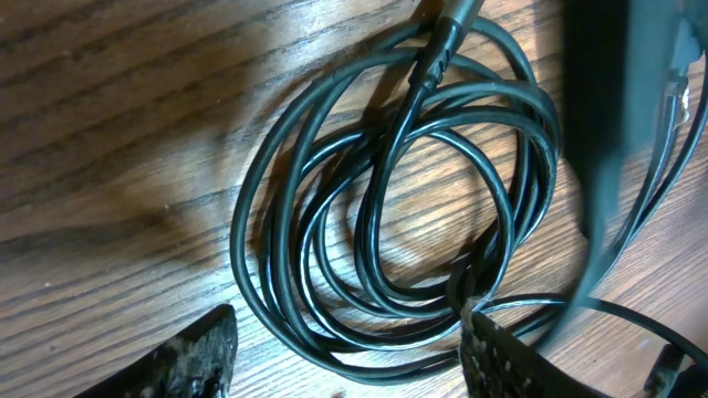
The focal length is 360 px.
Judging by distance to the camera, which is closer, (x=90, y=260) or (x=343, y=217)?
(x=90, y=260)

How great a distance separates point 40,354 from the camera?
0.320ft

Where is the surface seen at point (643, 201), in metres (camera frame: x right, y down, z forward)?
(0.145, 0.001, 0.178)

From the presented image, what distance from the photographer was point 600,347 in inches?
9.56

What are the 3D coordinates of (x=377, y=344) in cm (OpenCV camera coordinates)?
(0.9, 5.6, 14.0)

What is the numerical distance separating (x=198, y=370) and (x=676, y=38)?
0.192 m

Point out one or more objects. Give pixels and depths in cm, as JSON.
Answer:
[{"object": "coil", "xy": [398, 210], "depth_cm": 12.2}]

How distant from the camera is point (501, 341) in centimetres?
7.4

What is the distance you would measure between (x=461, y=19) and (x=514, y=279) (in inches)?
4.81

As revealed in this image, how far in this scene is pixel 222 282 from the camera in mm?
109

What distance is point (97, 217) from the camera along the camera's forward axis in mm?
87

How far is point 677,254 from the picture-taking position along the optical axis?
0.223 meters

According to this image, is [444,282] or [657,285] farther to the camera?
[657,285]

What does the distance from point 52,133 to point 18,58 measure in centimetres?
1.5

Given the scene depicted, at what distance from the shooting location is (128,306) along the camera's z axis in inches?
3.99

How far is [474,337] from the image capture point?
87 millimetres

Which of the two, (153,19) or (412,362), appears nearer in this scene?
(153,19)
